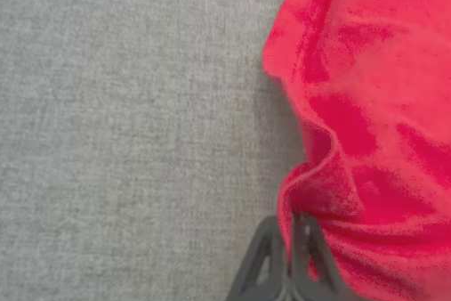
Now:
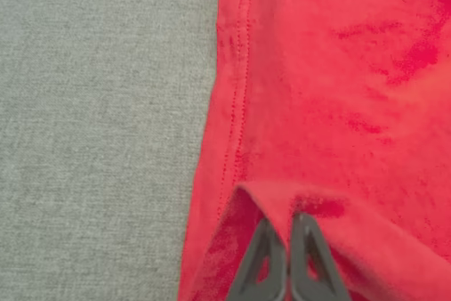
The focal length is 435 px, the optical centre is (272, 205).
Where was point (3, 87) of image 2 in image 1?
out of view
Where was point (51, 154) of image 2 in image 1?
out of view
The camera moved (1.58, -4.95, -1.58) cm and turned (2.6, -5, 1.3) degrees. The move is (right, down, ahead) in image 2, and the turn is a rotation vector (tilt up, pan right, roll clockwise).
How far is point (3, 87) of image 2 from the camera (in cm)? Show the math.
Same point in image 1: out of view, so can't triangulate
Depth by eye ≈ 20.1 cm
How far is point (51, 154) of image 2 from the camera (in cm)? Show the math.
Same point in image 1: out of view, so can't triangulate
Depth by eye ≈ 18.1 cm
